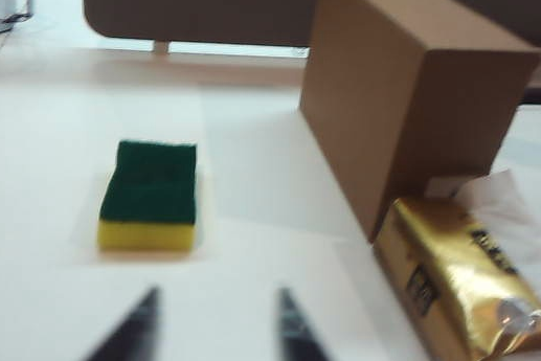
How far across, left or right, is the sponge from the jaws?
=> left 8.3 cm
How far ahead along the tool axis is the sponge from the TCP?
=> ~23.1 cm
